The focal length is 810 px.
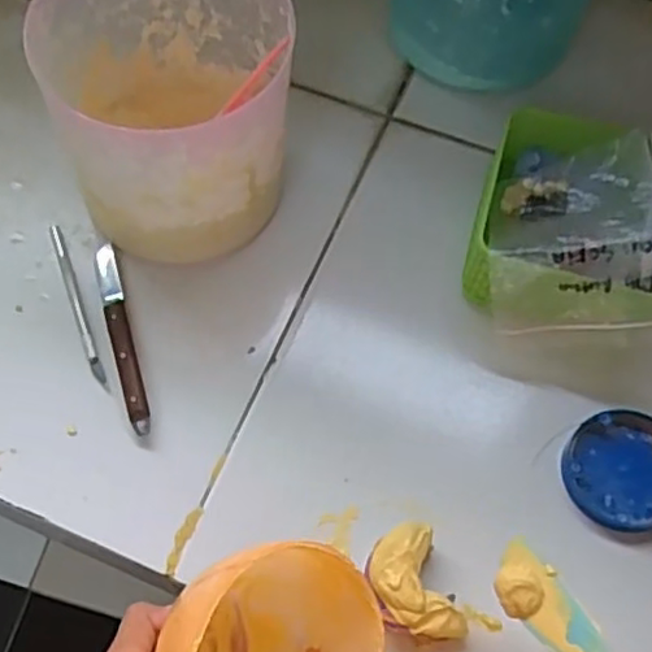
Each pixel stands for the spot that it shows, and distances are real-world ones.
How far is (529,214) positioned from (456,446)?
0.17 m

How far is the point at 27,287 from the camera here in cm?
57.9

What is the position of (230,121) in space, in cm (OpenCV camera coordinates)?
(-5.6, -11.9, 48.1)

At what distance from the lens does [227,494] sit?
1.713ft

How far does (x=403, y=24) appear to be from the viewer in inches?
26.60

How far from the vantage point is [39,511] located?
1.658 ft

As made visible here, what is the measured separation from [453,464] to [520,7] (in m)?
0.33

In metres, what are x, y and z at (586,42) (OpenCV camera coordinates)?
(0.227, -0.248, 0.756)

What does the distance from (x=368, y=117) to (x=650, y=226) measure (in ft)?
0.80

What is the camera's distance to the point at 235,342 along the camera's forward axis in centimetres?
57.3

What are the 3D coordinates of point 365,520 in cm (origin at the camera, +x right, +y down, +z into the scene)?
(2.6, 12.6, 52.1)

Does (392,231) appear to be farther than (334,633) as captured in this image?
Yes

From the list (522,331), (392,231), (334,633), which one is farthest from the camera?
(392,231)

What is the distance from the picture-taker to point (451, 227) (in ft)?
2.04

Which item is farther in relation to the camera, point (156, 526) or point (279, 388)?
point (279, 388)

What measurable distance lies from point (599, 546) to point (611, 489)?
38mm

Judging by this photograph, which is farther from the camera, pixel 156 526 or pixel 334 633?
pixel 156 526

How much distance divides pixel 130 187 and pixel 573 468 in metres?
0.34

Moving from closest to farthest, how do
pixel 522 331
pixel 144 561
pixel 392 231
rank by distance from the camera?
pixel 144 561, pixel 522 331, pixel 392 231

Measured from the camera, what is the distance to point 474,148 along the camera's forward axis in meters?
0.65

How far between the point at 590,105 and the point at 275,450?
0.45 meters

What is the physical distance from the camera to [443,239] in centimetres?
61.8

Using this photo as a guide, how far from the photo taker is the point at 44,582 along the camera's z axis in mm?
1277
